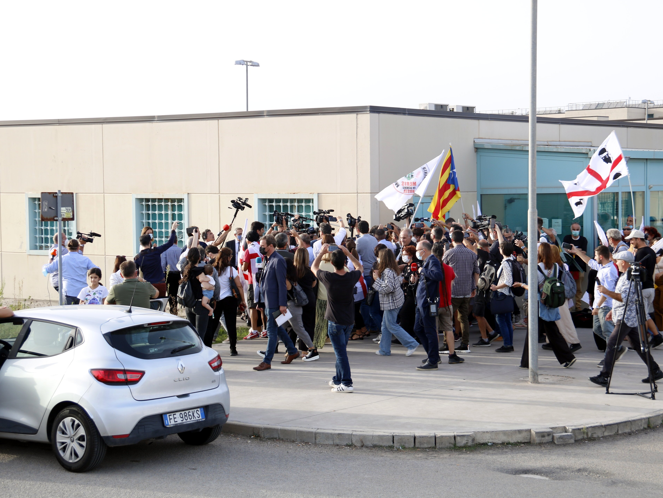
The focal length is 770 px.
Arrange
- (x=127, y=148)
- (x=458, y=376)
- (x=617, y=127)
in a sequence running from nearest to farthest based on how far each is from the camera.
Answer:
(x=458, y=376), (x=127, y=148), (x=617, y=127)

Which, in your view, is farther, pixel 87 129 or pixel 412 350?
pixel 87 129

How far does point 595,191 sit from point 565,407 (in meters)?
6.80

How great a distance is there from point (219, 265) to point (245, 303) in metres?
1.81

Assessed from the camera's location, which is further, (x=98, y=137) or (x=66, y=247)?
(x=98, y=137)

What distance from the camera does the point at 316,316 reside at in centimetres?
1259

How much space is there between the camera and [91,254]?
70.0 ft

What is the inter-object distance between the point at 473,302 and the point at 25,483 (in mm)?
7799

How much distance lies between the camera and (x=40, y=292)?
21.8 m

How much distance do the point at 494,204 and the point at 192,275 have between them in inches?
424

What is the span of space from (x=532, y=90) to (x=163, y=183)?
1276 cm

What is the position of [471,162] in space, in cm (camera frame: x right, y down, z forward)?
(365, -225, 2004)

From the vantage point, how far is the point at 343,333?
31.3 ft

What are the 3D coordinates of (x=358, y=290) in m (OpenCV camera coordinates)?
(0.47, 0.71, 13.24)

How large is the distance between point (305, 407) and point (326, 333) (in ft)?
12.8

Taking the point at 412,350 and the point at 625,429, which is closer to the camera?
the point at 625,429

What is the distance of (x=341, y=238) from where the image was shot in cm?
1450

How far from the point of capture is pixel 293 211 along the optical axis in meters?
18.8

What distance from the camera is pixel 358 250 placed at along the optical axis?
45.4ft

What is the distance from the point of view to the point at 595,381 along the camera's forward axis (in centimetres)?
966

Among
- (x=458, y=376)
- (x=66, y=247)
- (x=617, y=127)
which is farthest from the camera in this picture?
(x=617, y=127)

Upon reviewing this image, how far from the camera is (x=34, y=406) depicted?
23.2 feet

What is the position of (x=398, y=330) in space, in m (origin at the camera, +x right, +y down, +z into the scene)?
(1.03, 1.26, 11.83)
